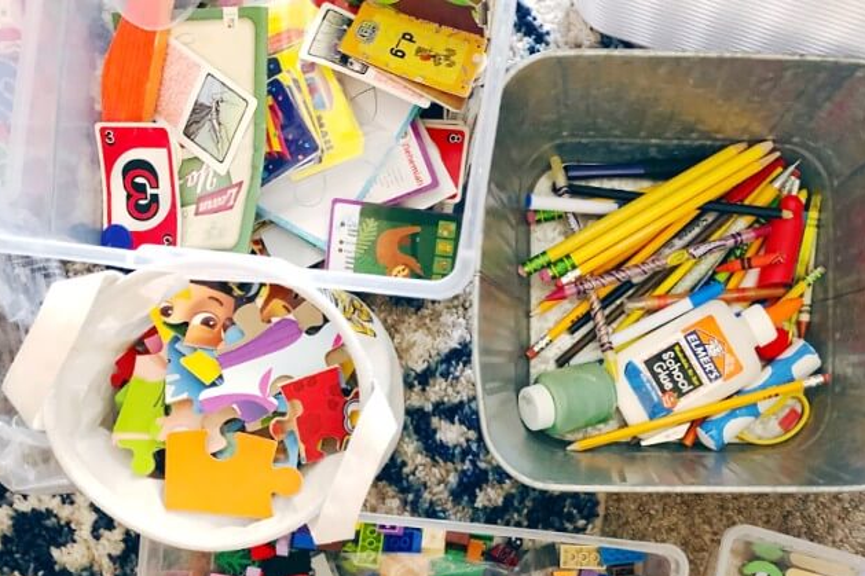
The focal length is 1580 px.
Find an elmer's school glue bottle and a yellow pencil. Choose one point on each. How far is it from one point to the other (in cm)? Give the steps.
Elmer's school glue bottle: at (692, 360), depth ≈ 103.9 cm
Yellow pencil: at (696, 413), depth ≈ 103.3 cm
Difference across the image ≈ 3.4 cm
Depth difference = 103.9 - 103.3 = 0.6 cm
Total distance = √(difference across the image² + depth difference²) = √(3.4² + 0.6²) = 3.5 cm
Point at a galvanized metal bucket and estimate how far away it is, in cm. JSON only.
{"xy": [854, 253], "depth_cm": 104.5}
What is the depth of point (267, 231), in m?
1.058
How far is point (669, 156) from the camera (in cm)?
107.8
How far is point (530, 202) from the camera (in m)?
1.071
